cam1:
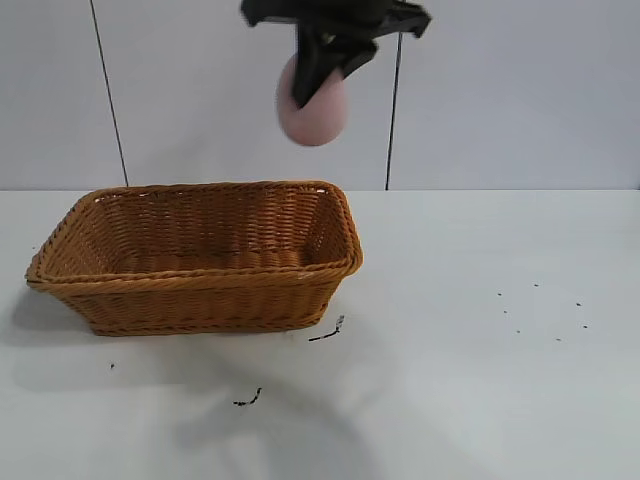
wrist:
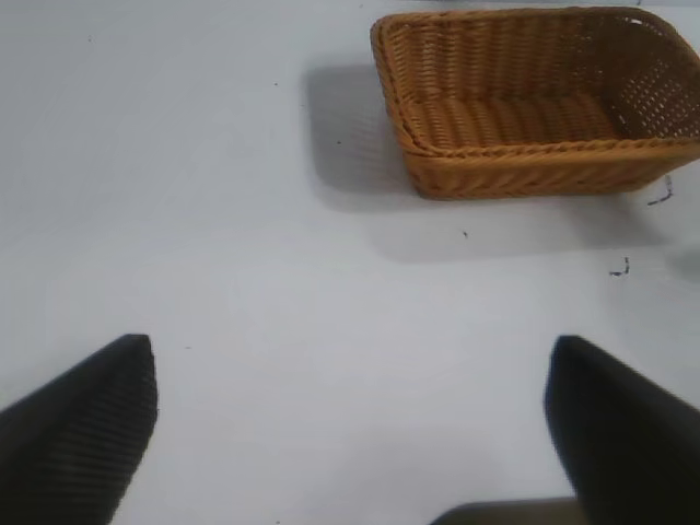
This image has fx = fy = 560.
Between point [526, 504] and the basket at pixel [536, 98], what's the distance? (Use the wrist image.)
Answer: About 347 millimeters, straight-line.
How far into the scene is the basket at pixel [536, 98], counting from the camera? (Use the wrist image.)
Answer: It's about 511 millimeters away.
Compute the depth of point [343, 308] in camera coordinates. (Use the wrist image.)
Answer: Approximately 374 millimeters.
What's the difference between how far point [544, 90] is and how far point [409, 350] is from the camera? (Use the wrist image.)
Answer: 153 millimeters farther.
